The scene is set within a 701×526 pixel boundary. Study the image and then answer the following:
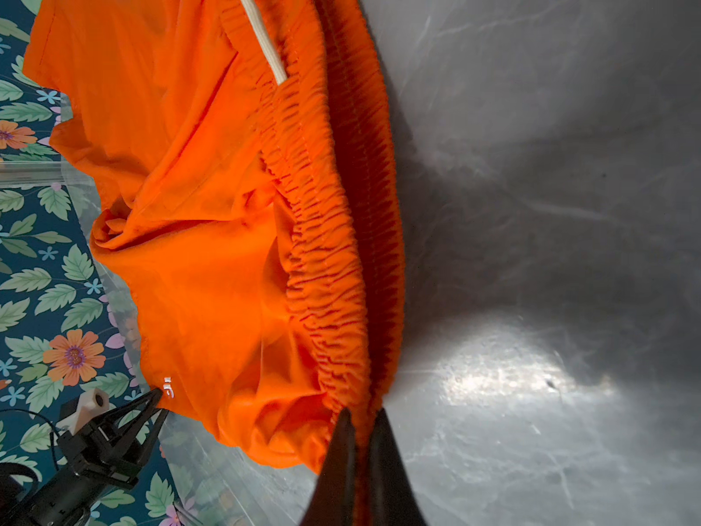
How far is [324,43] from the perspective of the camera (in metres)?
0.11

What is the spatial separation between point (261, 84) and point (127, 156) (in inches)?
9.72

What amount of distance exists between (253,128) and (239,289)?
0.10 meters

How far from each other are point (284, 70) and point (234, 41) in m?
0.04

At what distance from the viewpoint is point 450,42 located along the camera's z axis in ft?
0.31

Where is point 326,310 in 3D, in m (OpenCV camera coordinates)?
(-0.008, 0.016, 0.109)

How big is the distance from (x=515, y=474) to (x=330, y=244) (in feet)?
0.37

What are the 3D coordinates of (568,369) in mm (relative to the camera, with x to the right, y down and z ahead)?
(72, 33, 96)

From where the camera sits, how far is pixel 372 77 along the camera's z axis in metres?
0.11

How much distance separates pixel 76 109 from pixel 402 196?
18.24 inches

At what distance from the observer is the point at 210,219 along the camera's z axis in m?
0.20

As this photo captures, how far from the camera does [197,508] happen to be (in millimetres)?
525

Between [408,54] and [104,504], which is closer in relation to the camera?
[408,54]

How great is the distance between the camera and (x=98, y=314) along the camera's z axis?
676 mm

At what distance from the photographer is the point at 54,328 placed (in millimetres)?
629

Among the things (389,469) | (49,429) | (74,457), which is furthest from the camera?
(49,429)

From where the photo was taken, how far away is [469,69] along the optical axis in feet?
0.30

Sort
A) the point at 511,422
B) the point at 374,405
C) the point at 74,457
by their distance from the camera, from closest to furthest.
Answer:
the point at 374,405
the point at 511,422
the point at 74,457

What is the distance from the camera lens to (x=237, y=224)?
18.3cm

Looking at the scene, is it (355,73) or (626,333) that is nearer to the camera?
(626,333)

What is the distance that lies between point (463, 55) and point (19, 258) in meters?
0.89

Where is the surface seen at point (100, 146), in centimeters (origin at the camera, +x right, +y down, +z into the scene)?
(-27.7, -12.2, 33.2)

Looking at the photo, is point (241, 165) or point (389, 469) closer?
point (389, 469)
